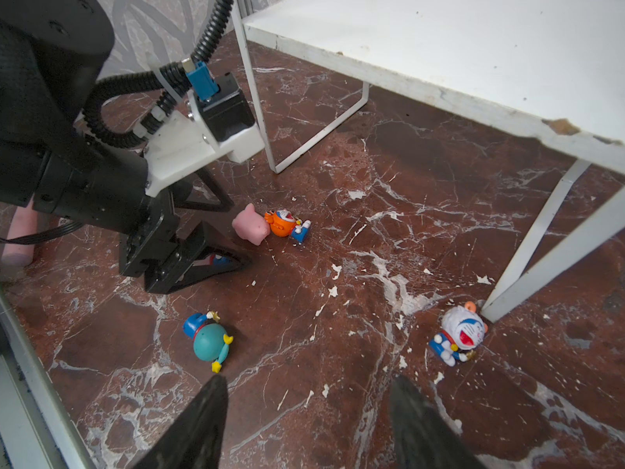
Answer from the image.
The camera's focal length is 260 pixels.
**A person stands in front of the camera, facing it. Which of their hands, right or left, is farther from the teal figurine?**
left

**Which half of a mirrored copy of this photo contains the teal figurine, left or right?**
right

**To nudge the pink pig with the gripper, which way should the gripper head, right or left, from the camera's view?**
left

